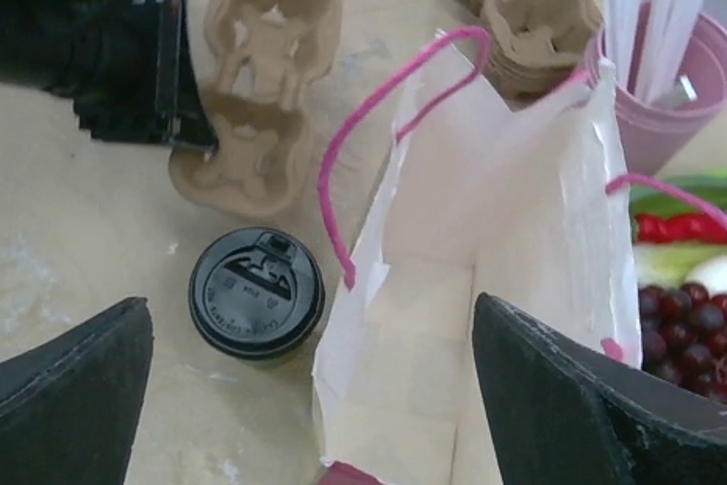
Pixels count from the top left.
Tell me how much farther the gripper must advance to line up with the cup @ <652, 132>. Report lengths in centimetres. 25cm
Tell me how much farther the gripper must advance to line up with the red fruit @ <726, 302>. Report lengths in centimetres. 15cm
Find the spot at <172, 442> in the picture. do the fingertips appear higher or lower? higher
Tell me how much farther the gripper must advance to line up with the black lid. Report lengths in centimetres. 15cm
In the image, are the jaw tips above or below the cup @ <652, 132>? below
